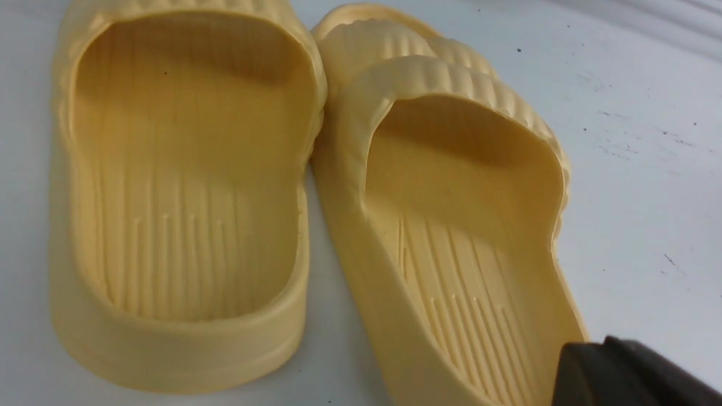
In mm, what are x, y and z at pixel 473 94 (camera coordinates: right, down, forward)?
(42, -41, 250)

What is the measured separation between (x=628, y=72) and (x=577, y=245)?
21.3 centimetres

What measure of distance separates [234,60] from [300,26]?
4.5 centimetres

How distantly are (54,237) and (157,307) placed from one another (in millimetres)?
39

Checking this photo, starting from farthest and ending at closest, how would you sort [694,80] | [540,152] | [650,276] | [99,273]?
[694,80]
[650,276]
[540,152]
[99,273]

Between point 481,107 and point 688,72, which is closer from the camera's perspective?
point 481,107

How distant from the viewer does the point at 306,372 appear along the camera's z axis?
220 mm

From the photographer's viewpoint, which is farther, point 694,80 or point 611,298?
point 694,80

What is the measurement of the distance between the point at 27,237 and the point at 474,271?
0.165 meters

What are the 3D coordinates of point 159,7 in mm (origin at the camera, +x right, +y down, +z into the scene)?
(-72, -70, 236)

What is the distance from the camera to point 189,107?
10.71 inches

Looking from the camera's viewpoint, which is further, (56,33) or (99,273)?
(56,33)

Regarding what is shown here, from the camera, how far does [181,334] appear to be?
17.7 cm

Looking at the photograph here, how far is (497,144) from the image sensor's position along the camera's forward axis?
0.290 metres

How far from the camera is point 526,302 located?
10.05 inches

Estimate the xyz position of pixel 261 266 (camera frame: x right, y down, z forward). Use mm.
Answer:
(-34, 22, 223)

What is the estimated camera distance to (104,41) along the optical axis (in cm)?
27.8

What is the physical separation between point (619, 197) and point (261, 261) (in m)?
0.222

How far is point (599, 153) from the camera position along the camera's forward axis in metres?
0.386

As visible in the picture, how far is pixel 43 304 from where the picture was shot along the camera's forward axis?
207 mm

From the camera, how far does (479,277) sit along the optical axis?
260 mm

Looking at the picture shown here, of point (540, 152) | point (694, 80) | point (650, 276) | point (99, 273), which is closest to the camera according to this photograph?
point (99, 273)

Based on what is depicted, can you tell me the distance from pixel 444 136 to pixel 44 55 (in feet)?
0.598
